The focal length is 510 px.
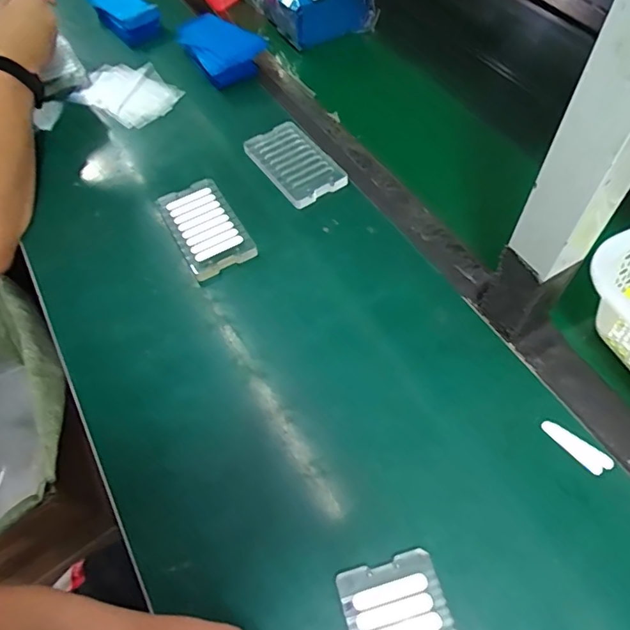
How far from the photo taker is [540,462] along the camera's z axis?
1.290ft

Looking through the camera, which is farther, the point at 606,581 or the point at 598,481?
the point at 598,481

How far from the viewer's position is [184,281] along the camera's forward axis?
0.506 metres

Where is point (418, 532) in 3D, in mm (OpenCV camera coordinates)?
(76, 159, 373)

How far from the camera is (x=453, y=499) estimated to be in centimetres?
38.4

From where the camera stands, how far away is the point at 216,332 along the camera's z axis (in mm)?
479

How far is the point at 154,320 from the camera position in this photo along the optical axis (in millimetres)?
491

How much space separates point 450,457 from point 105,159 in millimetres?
537

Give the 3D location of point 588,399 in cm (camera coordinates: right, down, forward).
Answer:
(22.4, 6.9, 41.8)

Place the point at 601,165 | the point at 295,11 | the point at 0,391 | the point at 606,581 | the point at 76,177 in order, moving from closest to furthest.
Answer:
the point at 601,165 → the point at 606,581 → the point at 76,177 → the point at 295,11 → the point at 0,391

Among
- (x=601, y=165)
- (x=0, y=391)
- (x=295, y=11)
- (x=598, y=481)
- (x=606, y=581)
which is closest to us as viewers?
(x=601, y=165)

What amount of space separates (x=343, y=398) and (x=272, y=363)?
0.072m

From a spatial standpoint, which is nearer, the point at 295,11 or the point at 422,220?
the point at 422,220

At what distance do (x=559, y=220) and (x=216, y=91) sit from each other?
51.3 centimetres

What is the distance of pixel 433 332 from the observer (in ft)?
1.530

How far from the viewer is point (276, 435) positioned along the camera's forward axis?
0.418 meters

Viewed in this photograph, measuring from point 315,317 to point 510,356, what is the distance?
0.579 ft

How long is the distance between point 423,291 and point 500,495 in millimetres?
194

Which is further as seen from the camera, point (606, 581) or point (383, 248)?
point (383, 248)

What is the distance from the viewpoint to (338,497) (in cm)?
39.3

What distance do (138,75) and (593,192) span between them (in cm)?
63.2

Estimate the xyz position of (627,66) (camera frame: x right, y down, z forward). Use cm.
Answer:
(15.4, -12.2, 25.1)

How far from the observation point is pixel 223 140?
25.04 inches
